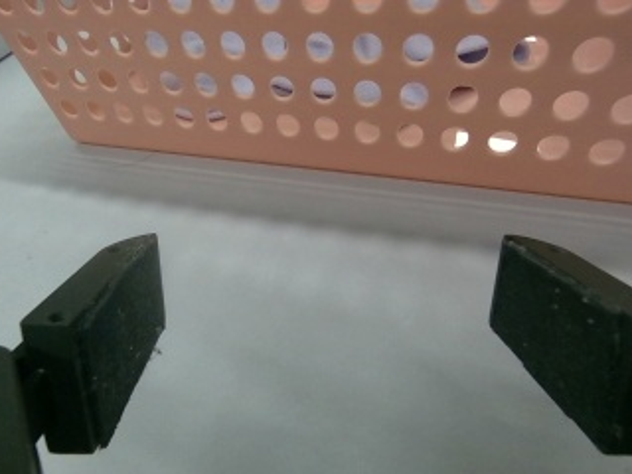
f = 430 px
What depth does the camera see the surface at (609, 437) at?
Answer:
6.5cm, roughly.
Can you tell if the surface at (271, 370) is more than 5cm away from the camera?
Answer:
yep
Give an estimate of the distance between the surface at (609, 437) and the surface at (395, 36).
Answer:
10.7cm or so.
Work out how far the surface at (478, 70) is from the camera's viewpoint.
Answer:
Roughly 12.5cm from the viewpoint.
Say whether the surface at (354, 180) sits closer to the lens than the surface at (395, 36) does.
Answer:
nope
